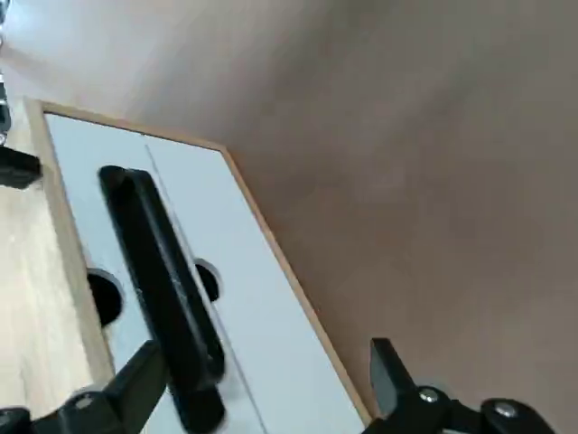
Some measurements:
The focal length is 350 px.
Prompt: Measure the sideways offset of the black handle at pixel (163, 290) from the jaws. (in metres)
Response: left by 0.07 metres

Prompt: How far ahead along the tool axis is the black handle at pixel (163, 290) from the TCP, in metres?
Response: roughly 0.06 metres

